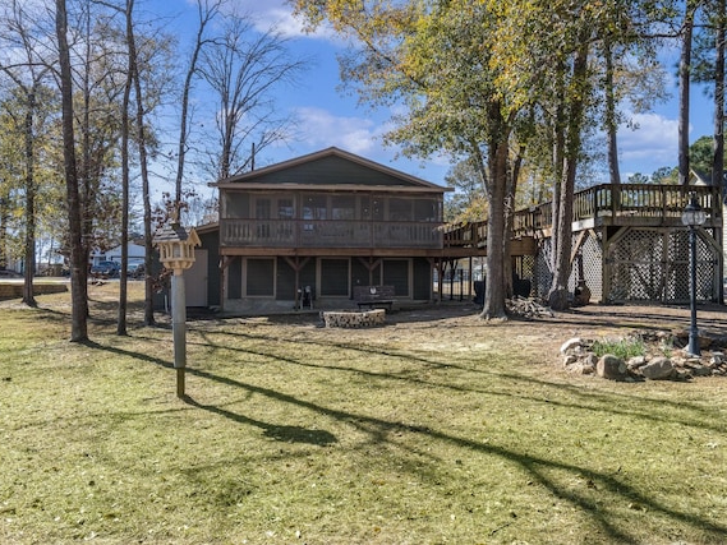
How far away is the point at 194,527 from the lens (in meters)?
3.29

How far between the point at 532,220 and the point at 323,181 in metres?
8.54

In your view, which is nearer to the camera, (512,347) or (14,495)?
(14,495)

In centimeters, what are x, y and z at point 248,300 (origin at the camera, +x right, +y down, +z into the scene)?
(-398, 97, 1805)

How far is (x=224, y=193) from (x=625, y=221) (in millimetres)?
13102

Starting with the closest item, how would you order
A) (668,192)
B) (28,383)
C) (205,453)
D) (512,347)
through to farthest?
(205,453)
(28,383)
(512,347)
(668,192)

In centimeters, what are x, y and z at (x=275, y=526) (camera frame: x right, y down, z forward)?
(-56, 161, 329)

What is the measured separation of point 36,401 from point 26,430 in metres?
1.34

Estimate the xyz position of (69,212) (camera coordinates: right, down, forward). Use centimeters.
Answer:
(-610, -125, 1086)

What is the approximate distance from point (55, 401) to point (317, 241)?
11.4 metres

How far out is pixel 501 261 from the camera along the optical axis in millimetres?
12767

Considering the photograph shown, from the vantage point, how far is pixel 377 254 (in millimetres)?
17386

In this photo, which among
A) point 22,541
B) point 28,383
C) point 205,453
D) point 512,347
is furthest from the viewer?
point 512,347

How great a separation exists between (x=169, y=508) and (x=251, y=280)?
592 inches

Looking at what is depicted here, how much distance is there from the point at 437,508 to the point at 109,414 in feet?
13.6

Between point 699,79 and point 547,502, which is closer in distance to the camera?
point 547,502

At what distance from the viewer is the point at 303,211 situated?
18791 millimetres

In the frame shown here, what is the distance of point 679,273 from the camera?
52.6 ft

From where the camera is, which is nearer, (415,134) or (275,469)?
(275,469)

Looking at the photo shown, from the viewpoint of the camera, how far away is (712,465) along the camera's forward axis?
4.12m

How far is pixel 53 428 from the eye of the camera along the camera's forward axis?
5.39 m

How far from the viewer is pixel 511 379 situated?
7.26 meters

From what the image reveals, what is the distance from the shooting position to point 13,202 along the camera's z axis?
18.8 m
